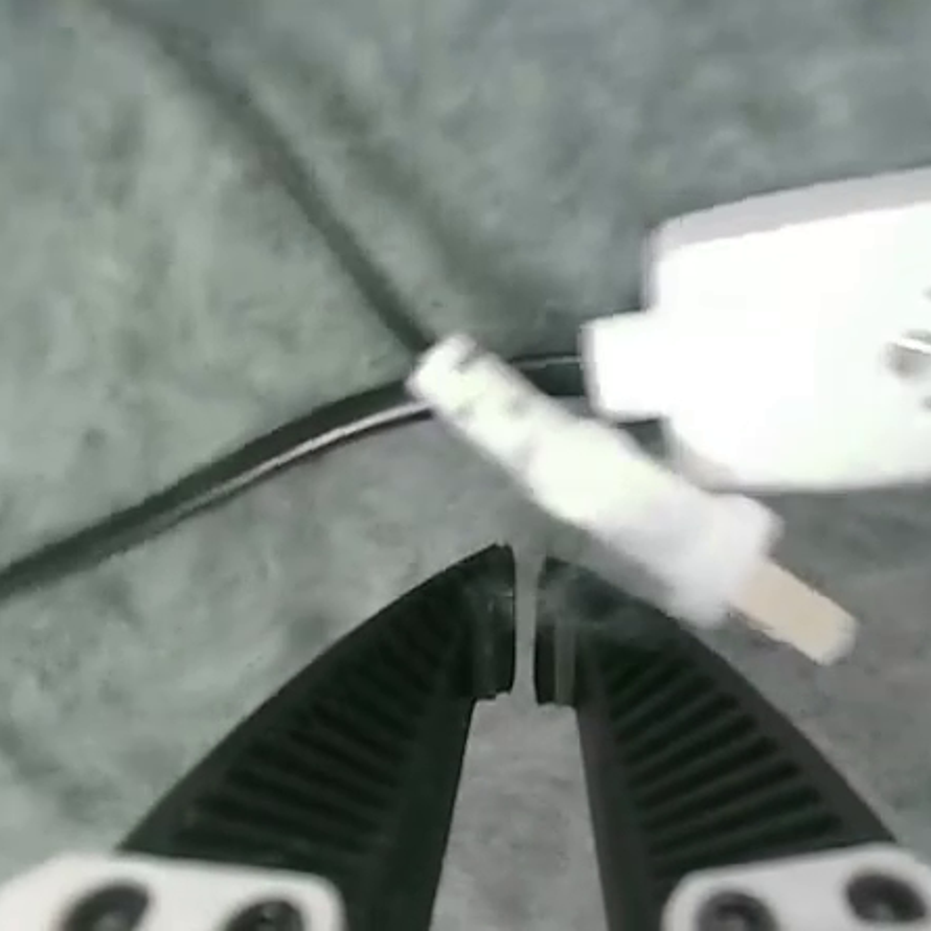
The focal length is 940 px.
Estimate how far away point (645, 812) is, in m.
0.086
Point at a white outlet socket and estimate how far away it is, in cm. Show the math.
Position in the image: (915, 325)
Opposite edges: (882, 177), (918, 482)
Span in the image = √((918 − 882)² + (482 − 177)²) = 307 px
True span ≈ 3.6 cm
Distance = focal length × true span / span in the image = 940 × 3.6 / 307 = 11.0 cm
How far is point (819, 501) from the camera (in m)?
0.132
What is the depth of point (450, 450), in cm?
12.5
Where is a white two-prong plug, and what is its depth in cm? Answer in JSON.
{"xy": [603, 482], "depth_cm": 10.6}
